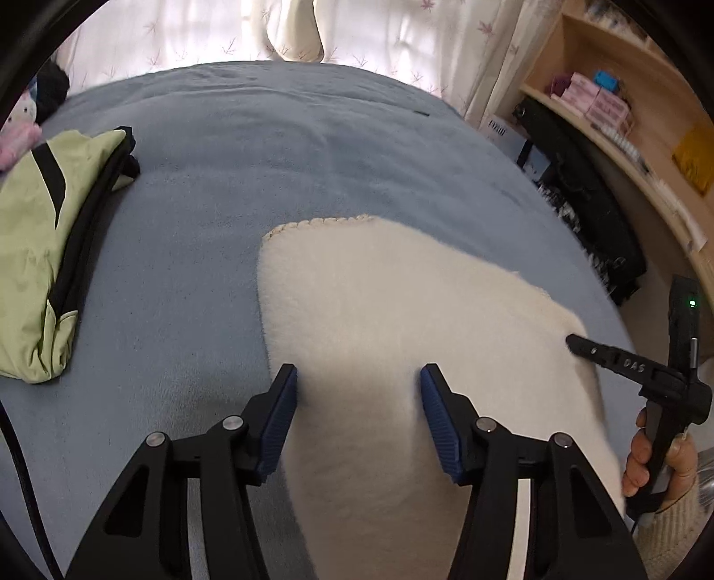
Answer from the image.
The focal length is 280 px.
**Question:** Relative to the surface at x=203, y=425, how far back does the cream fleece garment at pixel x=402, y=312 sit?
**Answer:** 1.2 inches

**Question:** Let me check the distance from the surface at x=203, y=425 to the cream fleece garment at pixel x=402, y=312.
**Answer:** 4.0 inches

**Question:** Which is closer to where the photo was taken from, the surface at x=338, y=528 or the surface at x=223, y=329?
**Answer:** the surface at x=338, y=528

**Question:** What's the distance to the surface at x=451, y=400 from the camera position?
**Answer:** 3.3 inches

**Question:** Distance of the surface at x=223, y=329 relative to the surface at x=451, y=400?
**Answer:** 4.0 inches

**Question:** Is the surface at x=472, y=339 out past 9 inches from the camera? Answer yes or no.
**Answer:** no

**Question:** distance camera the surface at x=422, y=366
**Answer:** 4.5 inches

